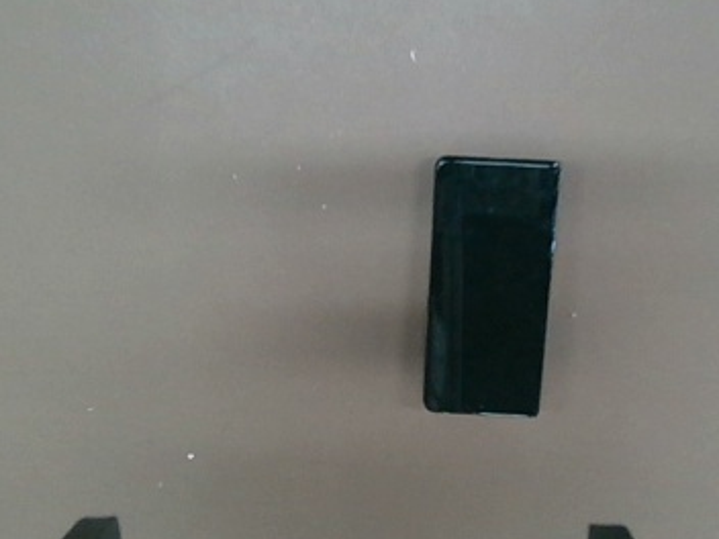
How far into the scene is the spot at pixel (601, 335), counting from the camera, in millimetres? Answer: That's 479 mm.
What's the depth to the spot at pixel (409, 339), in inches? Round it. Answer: Looks like 19 in.
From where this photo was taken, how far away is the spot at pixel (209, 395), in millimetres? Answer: Roughly 502 mm.
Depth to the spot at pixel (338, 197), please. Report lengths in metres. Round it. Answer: Somewhere near 0.46 m.
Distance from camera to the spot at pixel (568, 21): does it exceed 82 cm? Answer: No.
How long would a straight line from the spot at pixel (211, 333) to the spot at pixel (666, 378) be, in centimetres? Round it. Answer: My estimate is 28 cm.
